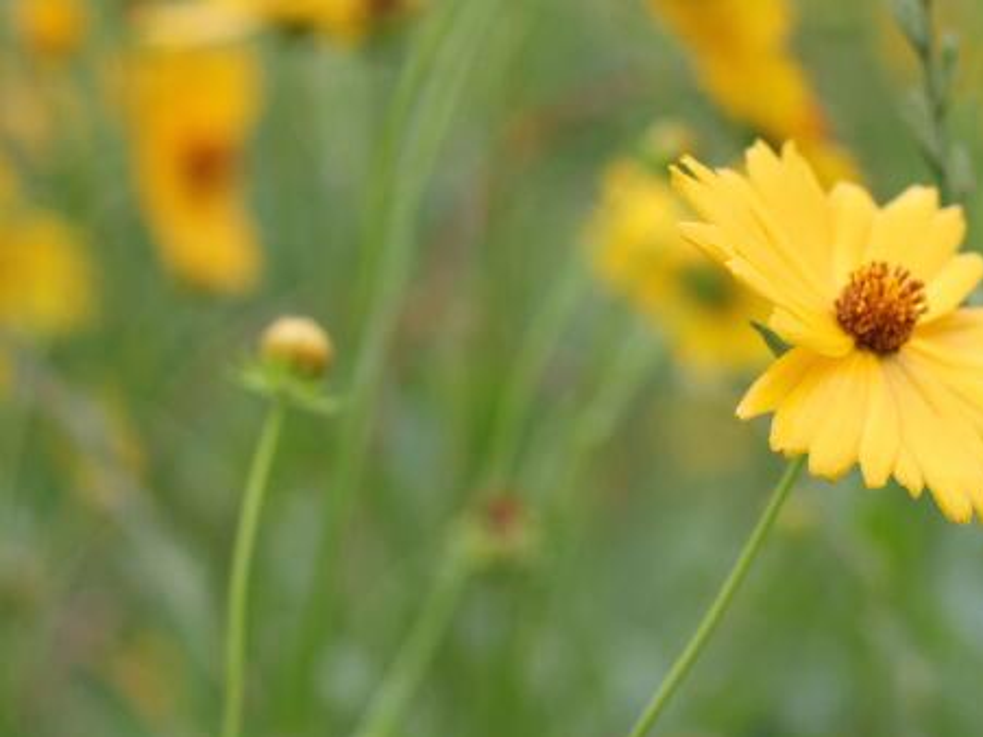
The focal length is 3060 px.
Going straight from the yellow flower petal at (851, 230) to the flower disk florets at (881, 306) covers 0.6 inches.
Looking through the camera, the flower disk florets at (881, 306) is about 13.3 inches away.
